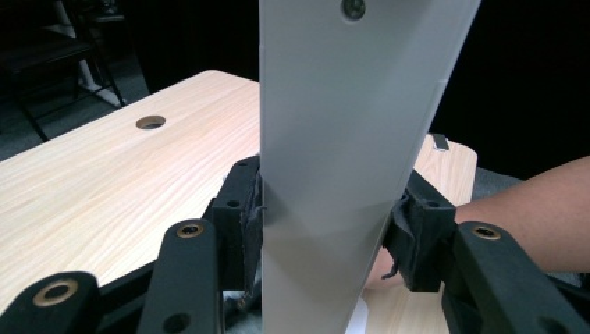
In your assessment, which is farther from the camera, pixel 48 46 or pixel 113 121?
pixel 48 46

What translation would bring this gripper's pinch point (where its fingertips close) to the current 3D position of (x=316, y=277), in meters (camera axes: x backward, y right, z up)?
(-0.002, -0.001, -0.035)

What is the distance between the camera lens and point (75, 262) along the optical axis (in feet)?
1.02

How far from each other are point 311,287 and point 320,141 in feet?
0.23

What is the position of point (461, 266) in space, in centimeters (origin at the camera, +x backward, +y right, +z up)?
(-6.7, 3.7, -2.2)

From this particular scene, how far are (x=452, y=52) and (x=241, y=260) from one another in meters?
0.07

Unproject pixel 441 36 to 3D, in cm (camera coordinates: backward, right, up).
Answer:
(-6.2, 3.0, 2.7)

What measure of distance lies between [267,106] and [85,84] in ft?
7.26

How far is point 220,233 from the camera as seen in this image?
0.07 m

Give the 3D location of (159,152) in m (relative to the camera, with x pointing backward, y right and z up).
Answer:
(-0.464, -0.209, 0.023)

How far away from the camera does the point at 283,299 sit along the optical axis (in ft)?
0.43

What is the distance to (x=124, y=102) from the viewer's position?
1.64 m

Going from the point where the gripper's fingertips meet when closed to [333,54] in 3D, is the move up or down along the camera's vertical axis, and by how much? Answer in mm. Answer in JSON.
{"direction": "up", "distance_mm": 32}

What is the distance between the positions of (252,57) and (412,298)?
1.28 metres

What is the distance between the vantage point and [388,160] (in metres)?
0.08

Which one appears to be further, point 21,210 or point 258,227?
point 21,210

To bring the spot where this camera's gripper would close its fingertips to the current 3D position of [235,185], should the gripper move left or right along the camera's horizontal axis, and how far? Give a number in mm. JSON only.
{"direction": "left", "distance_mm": 26}

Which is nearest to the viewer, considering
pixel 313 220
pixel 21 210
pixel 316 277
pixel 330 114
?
pixel 330 114

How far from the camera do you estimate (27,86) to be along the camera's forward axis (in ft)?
5.88

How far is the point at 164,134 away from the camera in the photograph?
50.3 cm

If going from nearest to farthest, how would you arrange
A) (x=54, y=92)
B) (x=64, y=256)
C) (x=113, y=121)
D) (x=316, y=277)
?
(x=316, y=277)
(x=64, y=256)
(x=113, y=121)
(x=54, y=92)

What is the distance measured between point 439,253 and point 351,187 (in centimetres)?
2.8

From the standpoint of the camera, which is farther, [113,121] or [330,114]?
[113,121]

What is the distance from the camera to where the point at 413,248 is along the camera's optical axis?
0.257 feet

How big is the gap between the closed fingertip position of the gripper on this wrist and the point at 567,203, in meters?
0.23

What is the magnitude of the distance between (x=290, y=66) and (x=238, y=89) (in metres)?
0.61

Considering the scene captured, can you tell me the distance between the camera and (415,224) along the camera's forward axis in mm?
80
